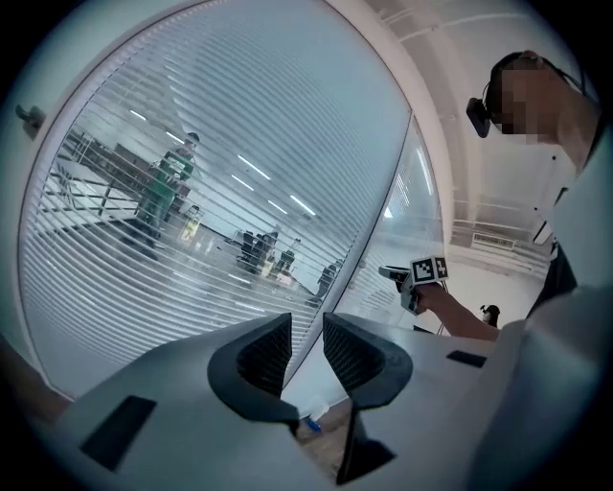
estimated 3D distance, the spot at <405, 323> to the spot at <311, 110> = 1805 millimetres
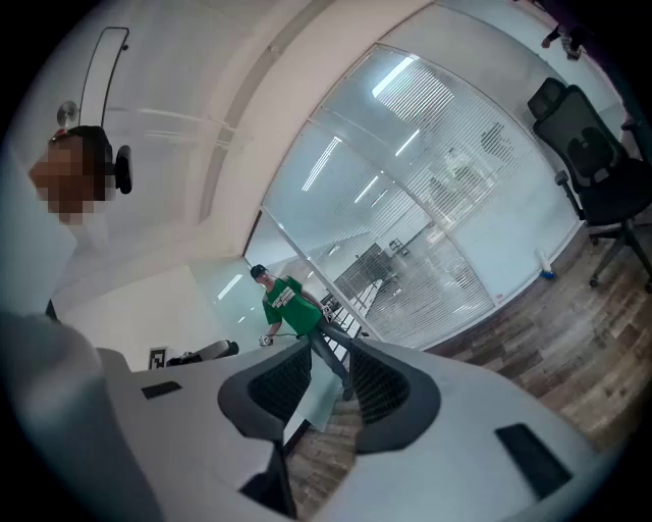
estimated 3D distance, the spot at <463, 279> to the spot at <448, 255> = 221 millimetres
